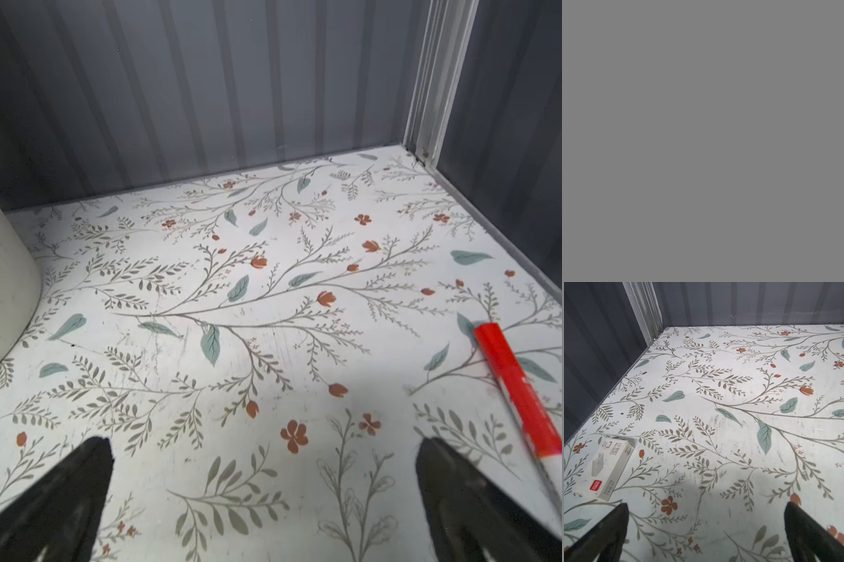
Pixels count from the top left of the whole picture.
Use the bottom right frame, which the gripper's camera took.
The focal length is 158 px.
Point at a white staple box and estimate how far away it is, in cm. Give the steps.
Location: (611, 468)
Edges: (592, 462), (620, 476)
Span in the image = √((620 − 592)² + (476 − 462)²) = 31 px
Actual span ≈ 3.1 cm
Distance from the camera = focal length × actual span / span in the image = 158 × 3.1 / 31 = 15.8 cm
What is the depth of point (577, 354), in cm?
26.5
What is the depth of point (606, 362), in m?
0.32
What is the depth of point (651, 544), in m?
0.12
